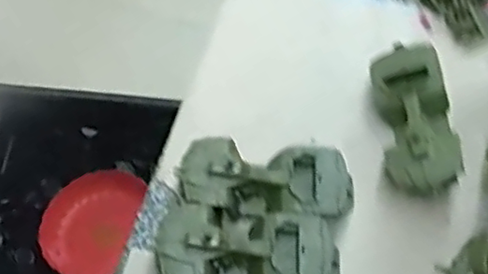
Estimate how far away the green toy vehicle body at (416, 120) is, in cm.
71.5
